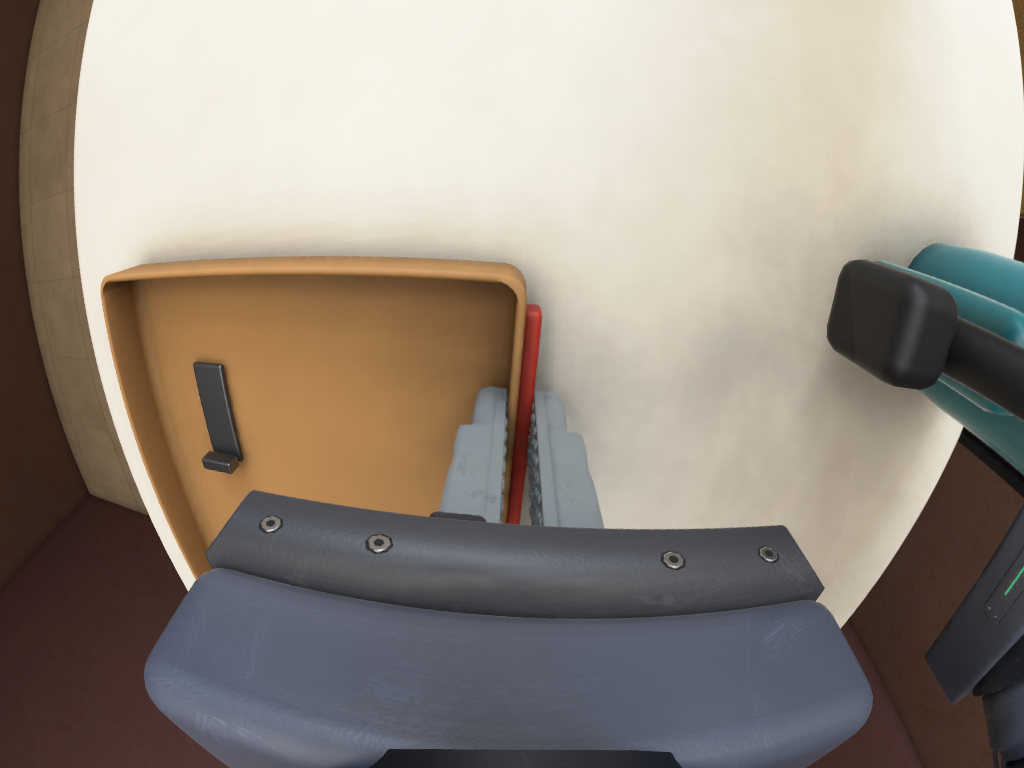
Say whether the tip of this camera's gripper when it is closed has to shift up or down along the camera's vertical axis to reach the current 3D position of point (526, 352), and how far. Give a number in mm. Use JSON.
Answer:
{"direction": "up", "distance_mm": 21}

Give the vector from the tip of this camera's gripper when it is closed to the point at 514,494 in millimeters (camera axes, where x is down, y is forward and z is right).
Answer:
(32, 2, -1)

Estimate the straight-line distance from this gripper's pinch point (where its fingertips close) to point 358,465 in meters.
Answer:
0.075

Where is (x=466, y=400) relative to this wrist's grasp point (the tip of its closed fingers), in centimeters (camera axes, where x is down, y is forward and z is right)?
(-0.5, 0.2, -2.0)

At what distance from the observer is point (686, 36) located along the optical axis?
11.1 centimetres

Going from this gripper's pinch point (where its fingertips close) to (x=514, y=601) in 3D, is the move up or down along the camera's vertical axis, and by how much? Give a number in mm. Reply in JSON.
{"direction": "down", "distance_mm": 22}

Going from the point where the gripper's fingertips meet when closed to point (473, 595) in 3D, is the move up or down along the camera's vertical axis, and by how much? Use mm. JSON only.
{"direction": "down", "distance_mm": 21}

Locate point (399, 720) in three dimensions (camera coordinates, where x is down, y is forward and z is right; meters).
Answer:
(0.039, 0.039, -0.013)

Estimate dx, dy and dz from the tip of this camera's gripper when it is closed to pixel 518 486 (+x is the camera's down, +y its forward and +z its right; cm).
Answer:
(2.8, 0.1, 0.0)

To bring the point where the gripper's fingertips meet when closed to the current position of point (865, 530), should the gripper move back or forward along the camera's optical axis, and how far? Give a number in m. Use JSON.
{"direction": "forward", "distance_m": 0.041}

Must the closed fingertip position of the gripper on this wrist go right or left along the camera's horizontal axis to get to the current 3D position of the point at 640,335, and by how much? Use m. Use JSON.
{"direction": "right", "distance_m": 0.046}

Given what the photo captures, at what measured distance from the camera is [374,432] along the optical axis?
0.172m

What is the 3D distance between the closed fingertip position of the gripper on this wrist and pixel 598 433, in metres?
0.036

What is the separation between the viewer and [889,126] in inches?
4.49

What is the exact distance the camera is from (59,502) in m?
1.187

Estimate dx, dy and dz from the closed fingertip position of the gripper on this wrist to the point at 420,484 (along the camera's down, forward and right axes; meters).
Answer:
(0.033, 0.019, -0.042)

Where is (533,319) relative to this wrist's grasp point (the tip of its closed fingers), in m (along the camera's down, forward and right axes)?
(-0.031, -0.024, 0.005)

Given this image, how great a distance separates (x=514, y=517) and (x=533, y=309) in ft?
0.274
